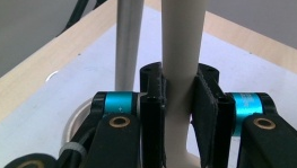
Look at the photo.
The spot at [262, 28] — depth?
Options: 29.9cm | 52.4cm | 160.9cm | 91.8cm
160.9cm
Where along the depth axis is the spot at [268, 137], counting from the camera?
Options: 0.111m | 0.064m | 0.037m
0.064m
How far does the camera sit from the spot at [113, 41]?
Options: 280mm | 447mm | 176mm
447mm
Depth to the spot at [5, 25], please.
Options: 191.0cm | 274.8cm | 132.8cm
132.8cm
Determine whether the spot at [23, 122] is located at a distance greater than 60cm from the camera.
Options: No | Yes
No
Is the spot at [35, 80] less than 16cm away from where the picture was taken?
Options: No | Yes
No
